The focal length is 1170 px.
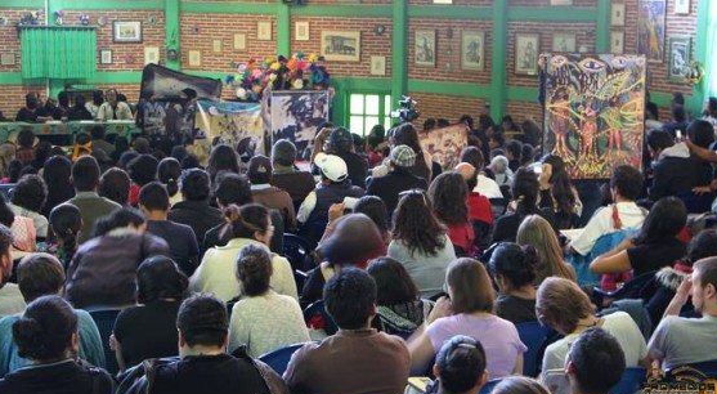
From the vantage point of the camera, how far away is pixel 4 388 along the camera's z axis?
14.2 feet

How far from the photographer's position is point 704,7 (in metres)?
15.2

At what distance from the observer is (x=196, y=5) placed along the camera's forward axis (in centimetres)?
2177

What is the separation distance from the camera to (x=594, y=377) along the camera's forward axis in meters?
4.23

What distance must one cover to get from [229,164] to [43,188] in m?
1.94

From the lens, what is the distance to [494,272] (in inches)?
227

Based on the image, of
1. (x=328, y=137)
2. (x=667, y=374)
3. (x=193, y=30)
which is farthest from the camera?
(x=193, y=30)

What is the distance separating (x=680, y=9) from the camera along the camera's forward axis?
15.6 metres

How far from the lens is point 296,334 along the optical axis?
5442 mm

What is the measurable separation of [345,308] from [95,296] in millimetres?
1988

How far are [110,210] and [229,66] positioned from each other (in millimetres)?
14227

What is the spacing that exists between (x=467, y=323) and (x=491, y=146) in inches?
363

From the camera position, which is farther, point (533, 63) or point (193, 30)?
point (193, 30)

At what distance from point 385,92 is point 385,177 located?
11607 mm

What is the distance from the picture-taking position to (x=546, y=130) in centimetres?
1063

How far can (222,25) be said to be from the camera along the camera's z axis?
2171 cm

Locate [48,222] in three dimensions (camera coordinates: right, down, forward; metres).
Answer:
(-2.02, 0.16, 7.64)

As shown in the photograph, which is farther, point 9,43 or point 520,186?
point 9,43

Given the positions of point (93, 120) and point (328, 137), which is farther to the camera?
point (93, 120)

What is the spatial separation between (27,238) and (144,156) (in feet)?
7.94

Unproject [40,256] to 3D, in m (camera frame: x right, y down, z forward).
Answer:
(-1.46, 0.28, 5.40)

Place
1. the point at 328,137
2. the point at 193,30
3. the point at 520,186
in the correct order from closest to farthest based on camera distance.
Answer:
the point at 520,186 < the point at 328,137 < the point at 193,30

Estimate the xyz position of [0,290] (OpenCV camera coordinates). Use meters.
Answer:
(-1.68, 0.44, 5.52)
